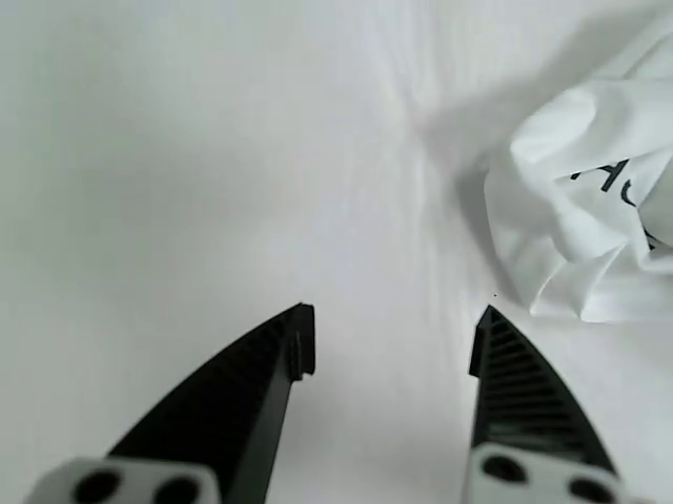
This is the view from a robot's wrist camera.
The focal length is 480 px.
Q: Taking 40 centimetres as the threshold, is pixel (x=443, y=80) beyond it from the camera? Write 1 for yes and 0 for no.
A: 0
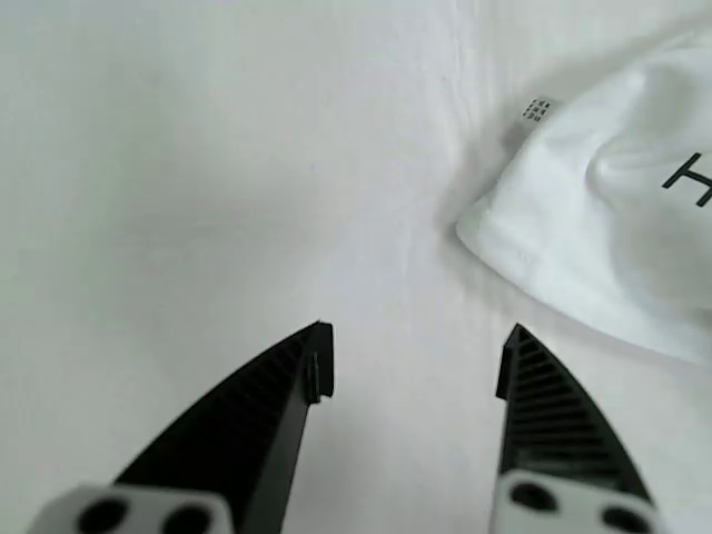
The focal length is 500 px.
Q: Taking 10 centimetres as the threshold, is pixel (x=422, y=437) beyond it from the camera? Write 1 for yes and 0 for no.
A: 1
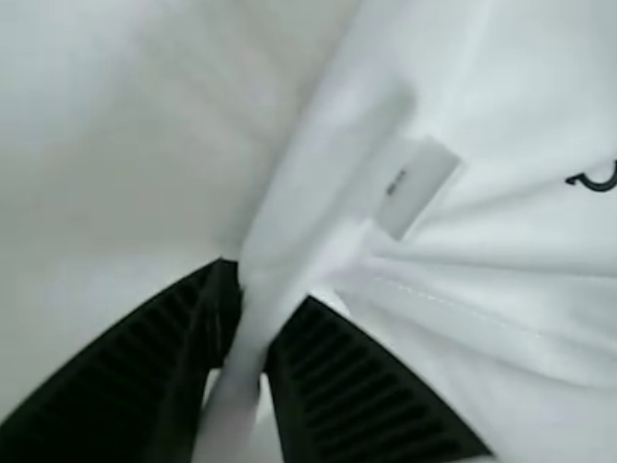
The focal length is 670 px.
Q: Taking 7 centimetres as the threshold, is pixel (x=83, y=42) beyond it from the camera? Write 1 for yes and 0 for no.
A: 1
